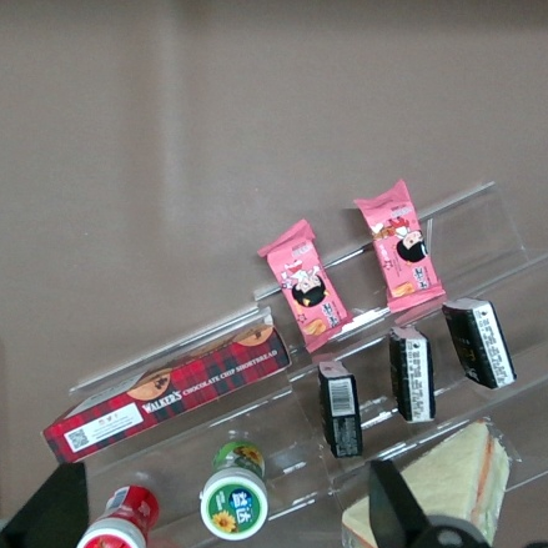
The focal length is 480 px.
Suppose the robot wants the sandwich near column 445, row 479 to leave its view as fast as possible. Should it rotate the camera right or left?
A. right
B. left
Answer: B
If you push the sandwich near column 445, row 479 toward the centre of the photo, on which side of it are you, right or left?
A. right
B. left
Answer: A
